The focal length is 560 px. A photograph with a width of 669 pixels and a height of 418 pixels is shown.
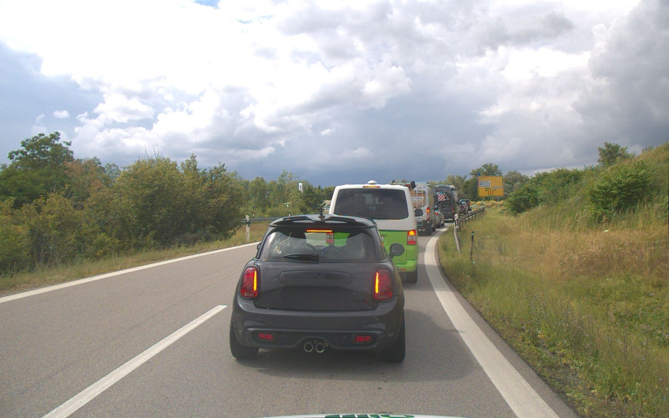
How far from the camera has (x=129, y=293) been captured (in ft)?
32.5

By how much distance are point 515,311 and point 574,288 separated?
4.27 m

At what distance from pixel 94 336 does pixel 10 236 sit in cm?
1454

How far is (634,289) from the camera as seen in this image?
1028 cm

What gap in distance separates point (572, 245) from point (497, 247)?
543 cm

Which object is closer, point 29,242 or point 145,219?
point 29,242

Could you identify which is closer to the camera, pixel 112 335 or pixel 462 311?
pixel 112 335

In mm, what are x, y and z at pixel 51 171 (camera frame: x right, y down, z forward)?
(-34907, -3968, 68142)

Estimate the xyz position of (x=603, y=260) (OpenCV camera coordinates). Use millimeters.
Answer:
(6190, 1217, 13200)

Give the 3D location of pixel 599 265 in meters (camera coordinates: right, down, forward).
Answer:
(6.04, 1.34, 13.08)

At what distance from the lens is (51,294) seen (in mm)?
9739

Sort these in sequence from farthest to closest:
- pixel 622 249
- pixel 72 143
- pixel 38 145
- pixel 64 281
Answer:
pixel 72 143 → pixel 38 145 → pixel 622 249 → pixel 64 281

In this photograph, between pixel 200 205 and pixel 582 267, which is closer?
pixel 582 267

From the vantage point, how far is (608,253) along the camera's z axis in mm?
13100

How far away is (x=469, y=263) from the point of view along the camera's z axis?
13539mm

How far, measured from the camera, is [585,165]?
2495 inches

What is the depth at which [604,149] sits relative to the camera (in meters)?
74.2

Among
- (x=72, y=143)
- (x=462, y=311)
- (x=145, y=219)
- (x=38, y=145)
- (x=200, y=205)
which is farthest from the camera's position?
(x=72, y=143)

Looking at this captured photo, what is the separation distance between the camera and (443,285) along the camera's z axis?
1104 cm

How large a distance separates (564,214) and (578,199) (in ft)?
17.7

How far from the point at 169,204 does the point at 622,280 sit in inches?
876

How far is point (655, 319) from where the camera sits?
8.44m

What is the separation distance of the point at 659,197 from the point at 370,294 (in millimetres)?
21363
